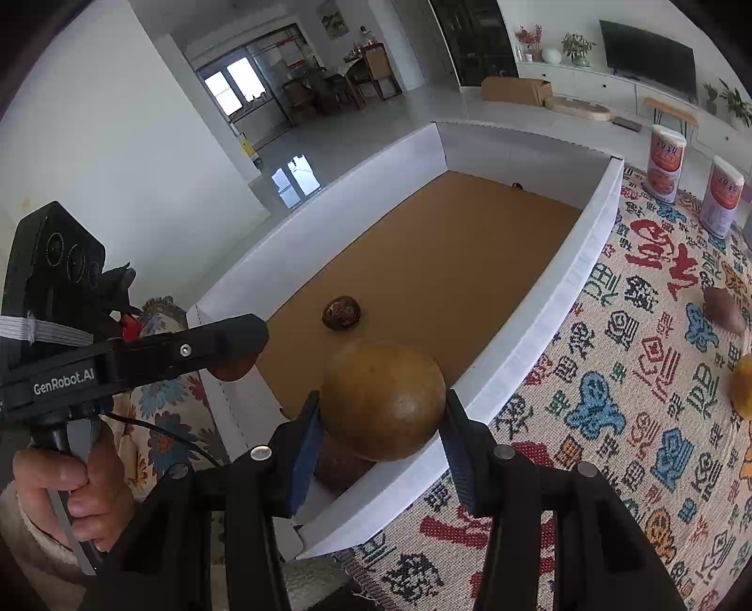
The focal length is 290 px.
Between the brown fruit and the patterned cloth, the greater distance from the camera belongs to the patterned cloth.
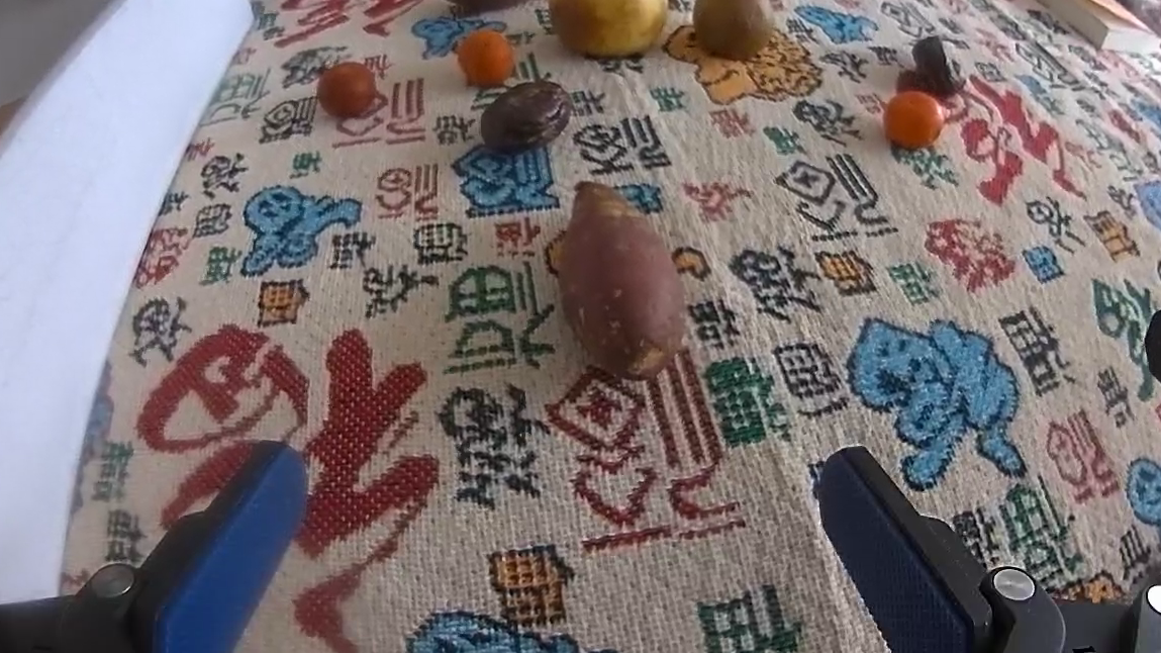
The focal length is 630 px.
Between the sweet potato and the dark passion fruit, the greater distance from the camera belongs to the dark passion fruit.
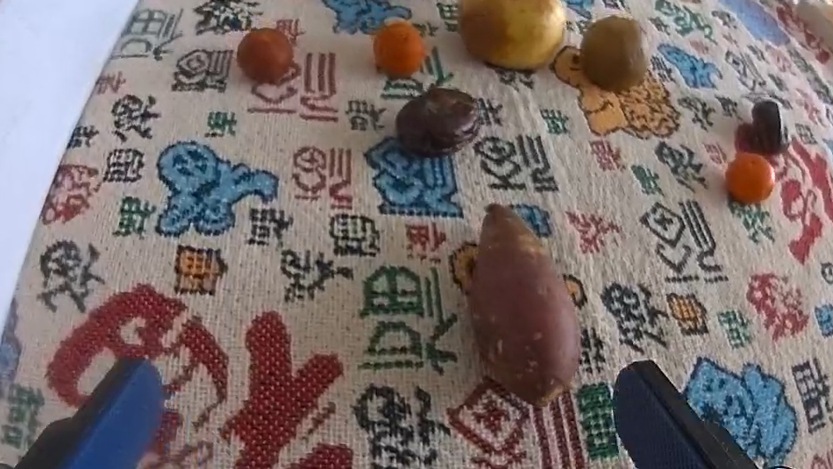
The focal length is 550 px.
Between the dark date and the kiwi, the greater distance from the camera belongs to the kiwi.
